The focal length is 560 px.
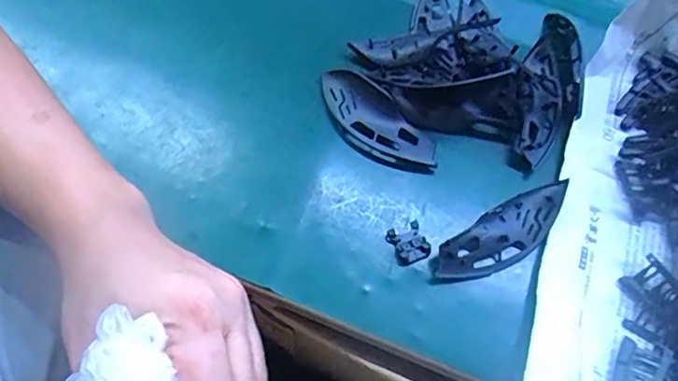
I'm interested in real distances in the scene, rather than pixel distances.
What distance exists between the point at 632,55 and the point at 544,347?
253 mm

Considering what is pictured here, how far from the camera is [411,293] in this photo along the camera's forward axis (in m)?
0.348

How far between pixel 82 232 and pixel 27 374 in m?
0.155

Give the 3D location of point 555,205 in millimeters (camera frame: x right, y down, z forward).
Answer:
(140, 10, 362)

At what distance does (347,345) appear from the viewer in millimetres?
344

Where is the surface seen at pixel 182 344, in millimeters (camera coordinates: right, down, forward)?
(-71, 70, 256)

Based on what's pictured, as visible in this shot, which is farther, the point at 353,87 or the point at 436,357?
the point at 353,87

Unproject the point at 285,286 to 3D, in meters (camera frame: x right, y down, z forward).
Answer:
(-0.032, 0.058, 0.339)

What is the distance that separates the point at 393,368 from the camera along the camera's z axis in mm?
342

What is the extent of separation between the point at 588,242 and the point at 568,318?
0.058m

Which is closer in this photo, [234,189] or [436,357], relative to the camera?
[436,357]

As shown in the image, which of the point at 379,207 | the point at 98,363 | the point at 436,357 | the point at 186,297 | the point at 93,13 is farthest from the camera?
the point at 93,13

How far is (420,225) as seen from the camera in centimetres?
36.2

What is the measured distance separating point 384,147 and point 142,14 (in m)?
0.231

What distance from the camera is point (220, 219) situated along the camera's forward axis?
358 millimetres

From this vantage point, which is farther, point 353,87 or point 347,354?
point 353,87

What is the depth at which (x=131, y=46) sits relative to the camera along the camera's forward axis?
432 millimetres

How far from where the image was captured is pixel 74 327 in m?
0.271

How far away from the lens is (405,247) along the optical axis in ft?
1.166

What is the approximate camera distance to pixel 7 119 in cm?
30.9

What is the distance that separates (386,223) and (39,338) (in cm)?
24.7

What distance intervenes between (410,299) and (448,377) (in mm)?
51

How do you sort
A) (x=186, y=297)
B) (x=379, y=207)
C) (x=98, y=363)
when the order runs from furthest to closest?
1. (x=379, y=207)
2. (x=186, y=297)
3. (x=98, y=363)
